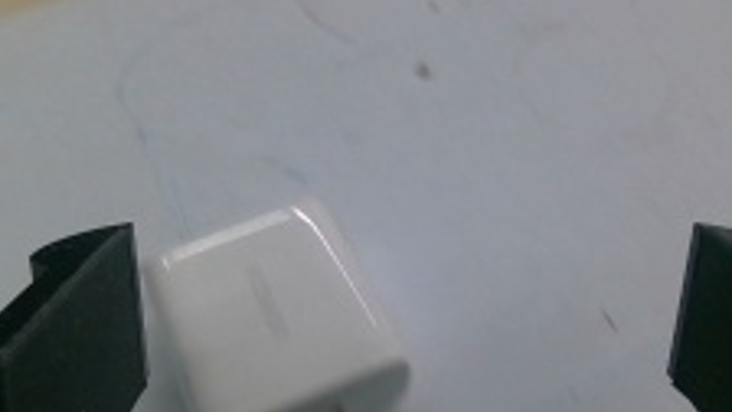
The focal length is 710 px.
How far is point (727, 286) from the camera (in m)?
0.096
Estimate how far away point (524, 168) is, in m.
0.210
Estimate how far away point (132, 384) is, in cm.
10.4
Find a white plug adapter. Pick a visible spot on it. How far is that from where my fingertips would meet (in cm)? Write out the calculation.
Where the fingertips would meet: pixel (407, 305), depth ≈ 11.4 cm
White plug adapter: pixel (292, 354), depth ≈ 14.9 cm
Forward = object depth - fingertip depth = 14.9 - 11.4 = 3.5 cm
Right of the fingertips ≈ -2.1 cm
Down from the fingertips ≈ 1.3 cm
Distance = √(forward² + right² + down²) = √(3.5² + (-2.1)² + 1.3²) = 4.3 cm
